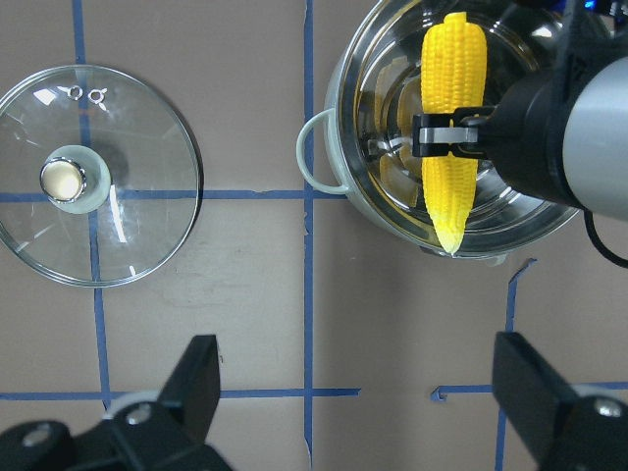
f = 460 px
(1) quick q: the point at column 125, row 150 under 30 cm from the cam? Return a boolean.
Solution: false
